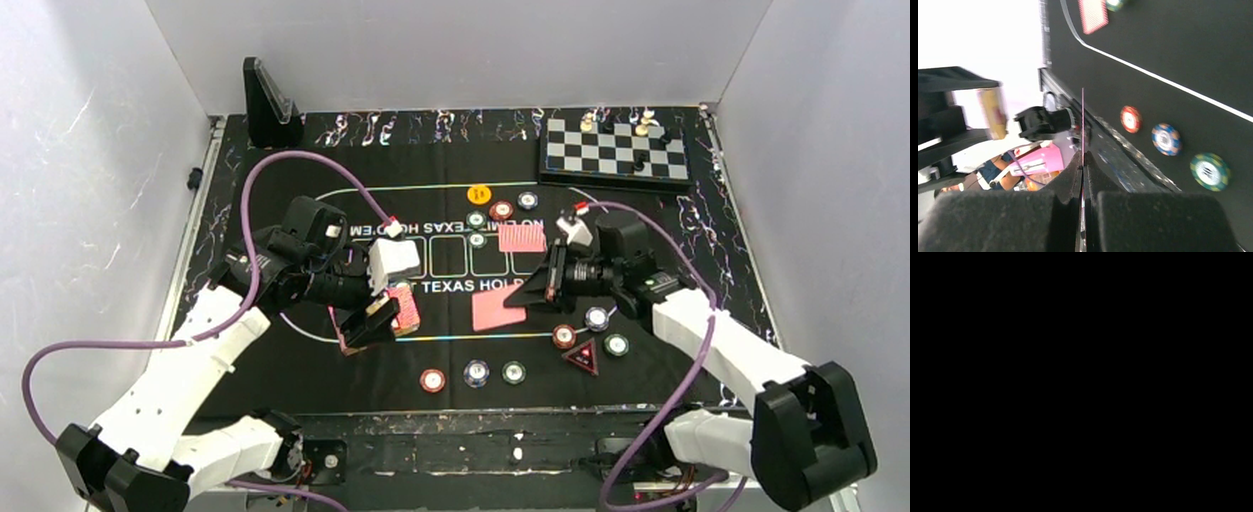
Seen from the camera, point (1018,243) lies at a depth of 29 mm.
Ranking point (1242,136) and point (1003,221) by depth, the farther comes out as point (1242,136).
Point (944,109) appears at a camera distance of 287 mm.
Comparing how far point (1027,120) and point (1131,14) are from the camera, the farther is point (1027,120).
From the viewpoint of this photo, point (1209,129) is 219 mm away.
